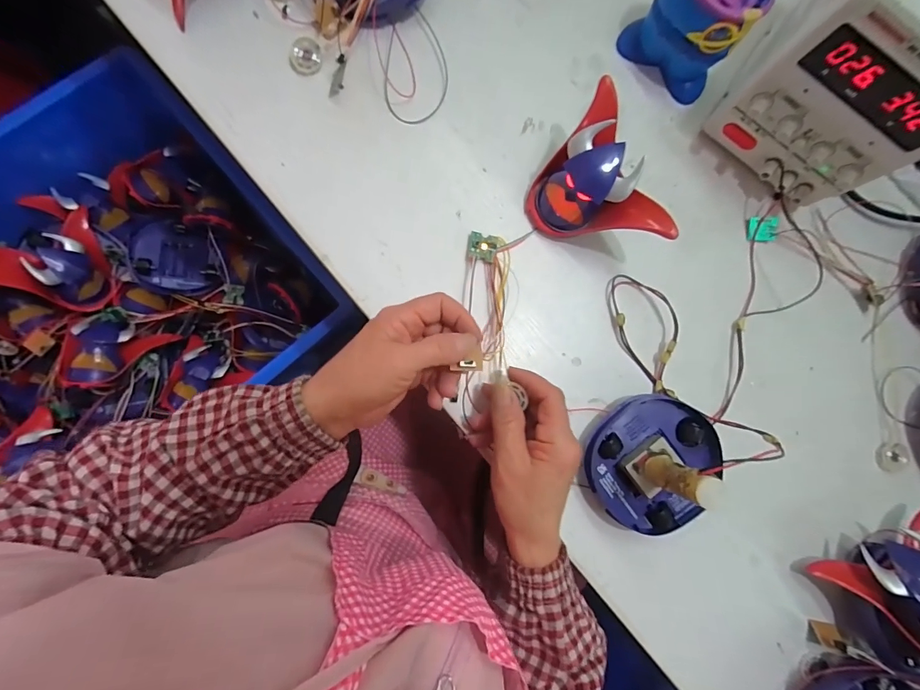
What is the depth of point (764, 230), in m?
0.394
